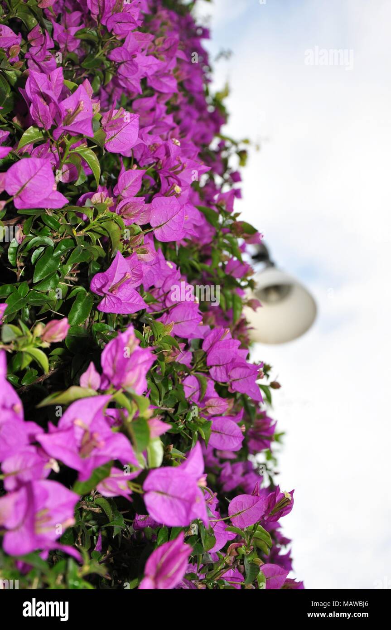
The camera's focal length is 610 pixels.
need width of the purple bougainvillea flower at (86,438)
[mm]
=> Approximately 52mm
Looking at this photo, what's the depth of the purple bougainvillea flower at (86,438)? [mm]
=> Approximately 377mm
